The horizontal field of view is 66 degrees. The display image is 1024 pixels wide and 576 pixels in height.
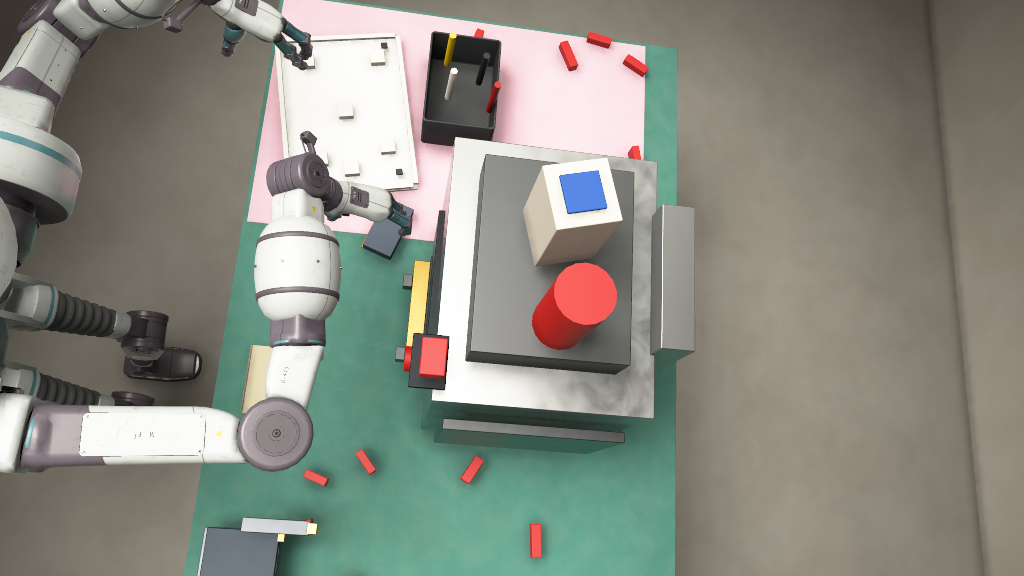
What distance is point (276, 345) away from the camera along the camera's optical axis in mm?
1299

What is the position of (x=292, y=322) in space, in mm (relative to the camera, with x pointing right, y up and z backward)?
(-358, -56, -1294)

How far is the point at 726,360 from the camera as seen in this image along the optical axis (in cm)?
269.8

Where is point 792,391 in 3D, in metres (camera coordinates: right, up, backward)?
(0.956, -0.353, -2.703)

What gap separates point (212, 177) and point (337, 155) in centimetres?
91.6

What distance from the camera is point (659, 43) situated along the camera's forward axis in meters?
3.00

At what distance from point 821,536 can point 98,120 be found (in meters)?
2.73

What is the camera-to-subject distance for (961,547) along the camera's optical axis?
264.2 centimetres

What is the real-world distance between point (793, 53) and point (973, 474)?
166.6cm

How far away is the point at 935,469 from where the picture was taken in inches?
106.43

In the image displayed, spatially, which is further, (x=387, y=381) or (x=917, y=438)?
(x=917, y=438)

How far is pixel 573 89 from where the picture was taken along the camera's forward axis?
6.696 feet

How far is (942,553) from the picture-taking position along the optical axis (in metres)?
2.63

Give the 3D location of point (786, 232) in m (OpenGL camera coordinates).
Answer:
(0.992, 0.201, -2.864)

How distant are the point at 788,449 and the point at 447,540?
1.42 m

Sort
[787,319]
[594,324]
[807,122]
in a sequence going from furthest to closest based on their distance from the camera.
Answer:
[807,122], [787,319], [594,324]

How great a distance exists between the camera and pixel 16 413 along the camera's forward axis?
3.699 ft

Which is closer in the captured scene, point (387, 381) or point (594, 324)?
point (594, 324)

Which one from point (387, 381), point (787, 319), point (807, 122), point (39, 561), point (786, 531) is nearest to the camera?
point (387, 381)

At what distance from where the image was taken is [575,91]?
6.694 ft

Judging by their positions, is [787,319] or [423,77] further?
[787,319]

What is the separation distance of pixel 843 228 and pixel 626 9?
1153 millimetres

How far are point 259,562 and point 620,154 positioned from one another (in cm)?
125.3
